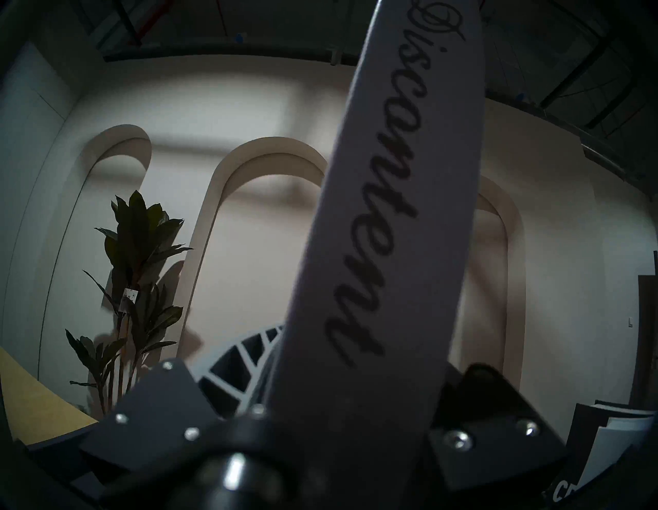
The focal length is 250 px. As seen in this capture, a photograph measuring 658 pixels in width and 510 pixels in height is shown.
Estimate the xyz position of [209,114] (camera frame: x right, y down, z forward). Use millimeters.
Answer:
(-833, -1023, 1667)

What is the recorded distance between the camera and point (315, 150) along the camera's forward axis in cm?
161.3

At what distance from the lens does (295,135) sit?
1.634 metres

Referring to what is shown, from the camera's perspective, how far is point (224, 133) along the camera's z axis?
162.9 cm

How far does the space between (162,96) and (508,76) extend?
4.366m

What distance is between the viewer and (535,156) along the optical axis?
65.89 inches

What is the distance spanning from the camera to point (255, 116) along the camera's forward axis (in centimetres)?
166.6

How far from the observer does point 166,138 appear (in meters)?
1.609

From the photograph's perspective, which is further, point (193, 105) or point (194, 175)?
point (193, 105)

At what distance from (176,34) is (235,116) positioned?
333.9 centimetres

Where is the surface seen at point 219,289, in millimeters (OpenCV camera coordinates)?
(-680, 208, 1573)

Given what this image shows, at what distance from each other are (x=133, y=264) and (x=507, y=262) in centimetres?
233.2

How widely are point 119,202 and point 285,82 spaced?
1414mm

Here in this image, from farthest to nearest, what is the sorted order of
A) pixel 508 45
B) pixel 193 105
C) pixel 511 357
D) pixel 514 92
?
pixel 508 45 > pixel 514 92 > pixel 193 105 > pixel 511 357

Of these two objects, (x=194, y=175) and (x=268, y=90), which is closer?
(x=194, y=175)

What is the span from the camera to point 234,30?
309.3cm

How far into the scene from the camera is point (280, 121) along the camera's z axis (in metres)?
1.660

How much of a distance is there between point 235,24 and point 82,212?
333.8 centimetres

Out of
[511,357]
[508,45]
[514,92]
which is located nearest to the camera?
[511,357]

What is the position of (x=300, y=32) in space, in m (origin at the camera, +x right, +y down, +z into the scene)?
(-0.355, -3.119, 3.040)

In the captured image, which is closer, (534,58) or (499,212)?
(499,212)

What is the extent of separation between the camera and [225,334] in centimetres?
150.8

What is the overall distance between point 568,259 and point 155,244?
260.7 centimetres
